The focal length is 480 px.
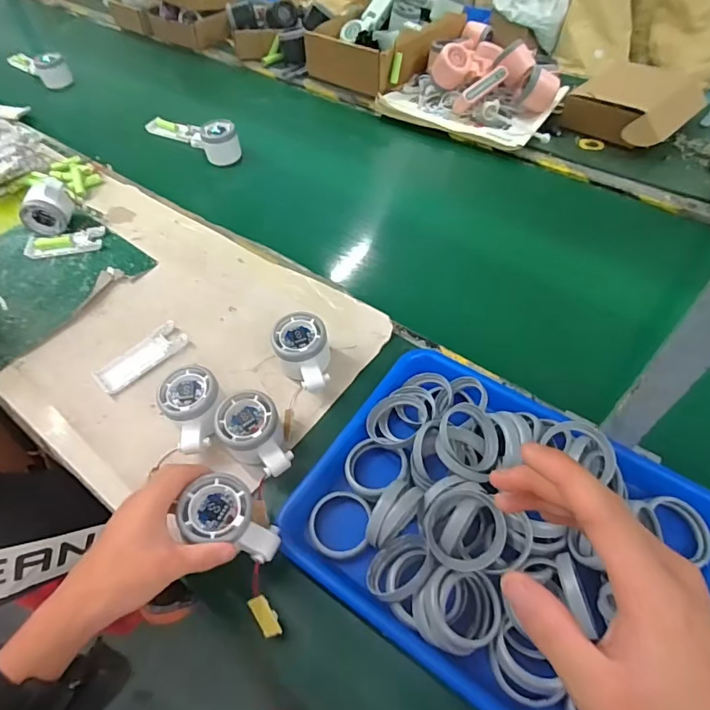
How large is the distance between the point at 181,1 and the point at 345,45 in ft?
1.509

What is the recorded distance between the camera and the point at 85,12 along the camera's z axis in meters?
1.258

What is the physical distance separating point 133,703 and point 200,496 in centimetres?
83.0

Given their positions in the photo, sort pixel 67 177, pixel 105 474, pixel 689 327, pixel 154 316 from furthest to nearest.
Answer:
pixel 67 177 → pixel 154 316 → pixel 105 474 → pixel 689 327

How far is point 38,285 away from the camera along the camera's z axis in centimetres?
62.6

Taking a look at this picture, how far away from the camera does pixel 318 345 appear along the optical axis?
1.622 feet

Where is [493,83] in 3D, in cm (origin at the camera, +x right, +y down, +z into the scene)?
(22.8, -44.8, 79.7)

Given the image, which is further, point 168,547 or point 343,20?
point 343,20

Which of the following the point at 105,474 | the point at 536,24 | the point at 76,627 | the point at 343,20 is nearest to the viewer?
the point at 76,627

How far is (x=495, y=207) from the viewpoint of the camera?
83.3 cm

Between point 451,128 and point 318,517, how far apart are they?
67.1 centimetres

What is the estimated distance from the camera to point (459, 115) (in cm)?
81.0

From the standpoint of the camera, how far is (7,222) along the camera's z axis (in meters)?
0.722

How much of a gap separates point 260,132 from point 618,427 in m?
0.971

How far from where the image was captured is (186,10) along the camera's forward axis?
1.058 m

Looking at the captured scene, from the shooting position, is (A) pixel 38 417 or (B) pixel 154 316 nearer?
(A) pixel 38 417

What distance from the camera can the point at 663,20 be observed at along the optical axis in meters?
1.915

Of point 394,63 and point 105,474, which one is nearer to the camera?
point 105,474

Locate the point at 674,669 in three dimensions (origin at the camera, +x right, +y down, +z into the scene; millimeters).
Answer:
(116, 114, 175)

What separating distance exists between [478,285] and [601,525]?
0.770m

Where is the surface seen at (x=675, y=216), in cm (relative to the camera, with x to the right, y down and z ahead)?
(42.8, -18.4, 64.5)

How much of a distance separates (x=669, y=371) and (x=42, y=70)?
1216mm

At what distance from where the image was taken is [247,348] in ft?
1.800
